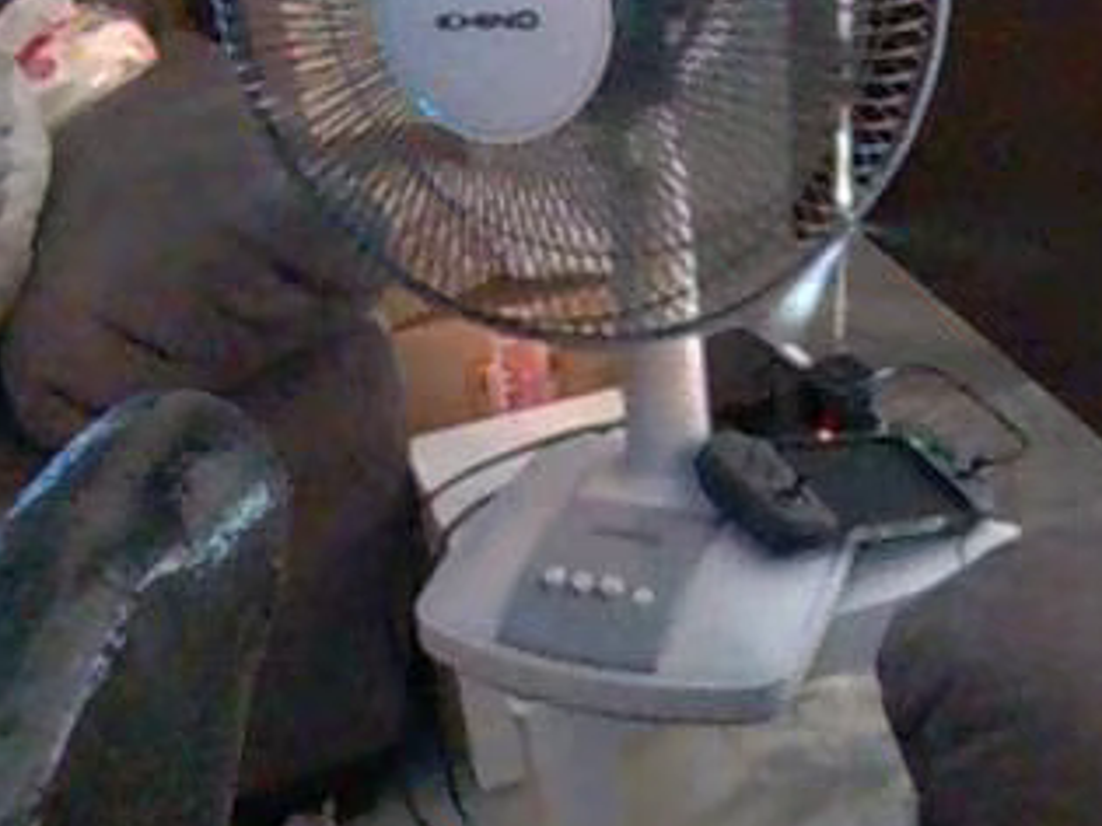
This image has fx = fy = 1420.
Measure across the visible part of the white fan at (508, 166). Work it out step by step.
Physical size ≈ 30.0 cm
Endpoints: (288, 166), (897, 166)
Apparent size = 897 - 288 = 609 px
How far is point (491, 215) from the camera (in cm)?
70.8
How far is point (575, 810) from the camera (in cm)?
86.9
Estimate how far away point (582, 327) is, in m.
0.716
